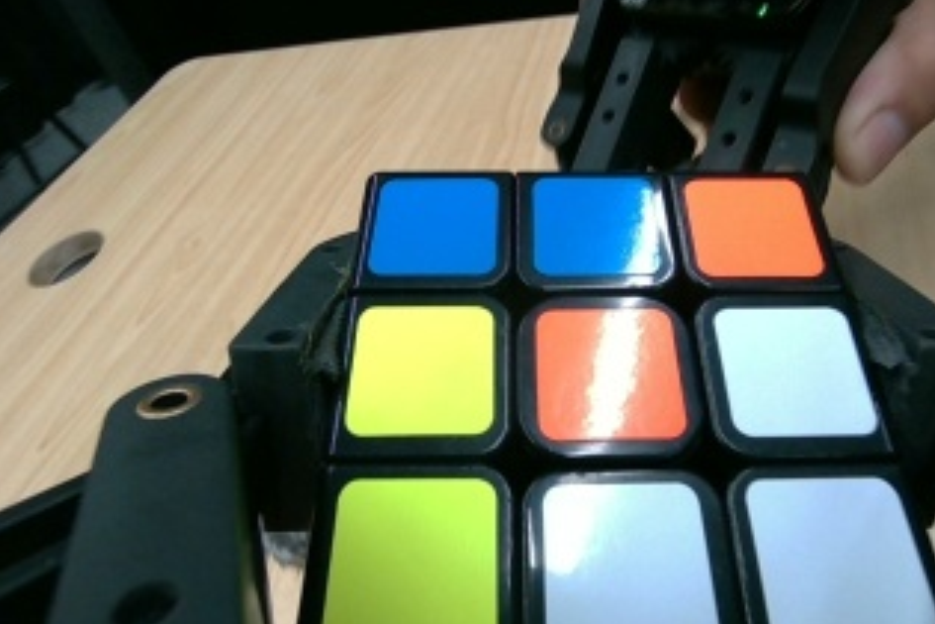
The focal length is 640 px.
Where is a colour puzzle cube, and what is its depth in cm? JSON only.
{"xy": [612, 479], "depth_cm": 6.7}
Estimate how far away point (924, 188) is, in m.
0.288
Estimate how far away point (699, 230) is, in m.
0.084
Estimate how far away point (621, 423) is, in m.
0.071
